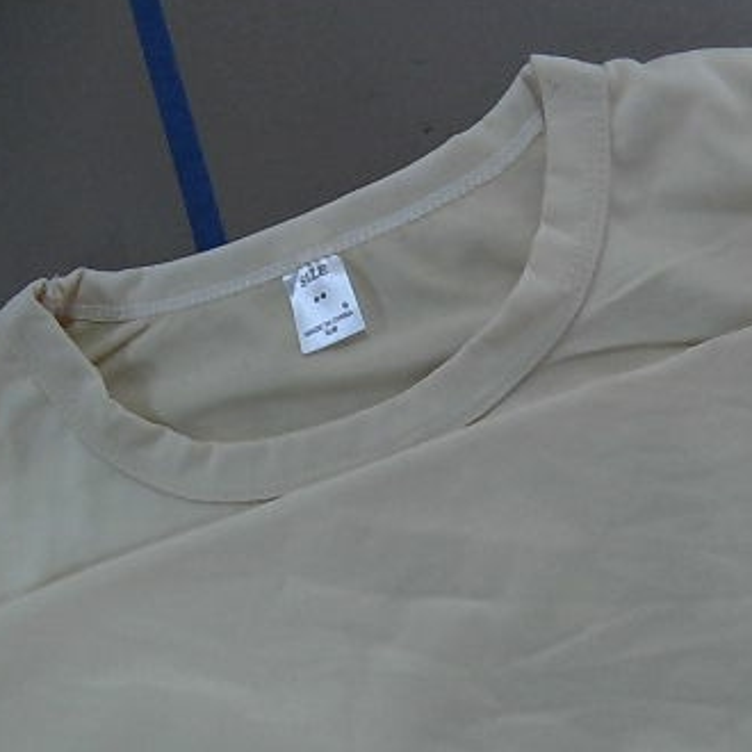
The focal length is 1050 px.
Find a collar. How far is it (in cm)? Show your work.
Pixel: (363, 450)
Endpoints: (76, 431), (608, 190)
Apparent size = √((608 - 76)² + (431 - 190)²) = 584 px
Actual size ≈ 17.4 cm
Distance from the camera = focal length × actual size / apparent size = 1050 × 17.4 / 584 = 31.3 cm
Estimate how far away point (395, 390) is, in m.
0.300
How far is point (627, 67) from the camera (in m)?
0.284
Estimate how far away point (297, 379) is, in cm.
30.9
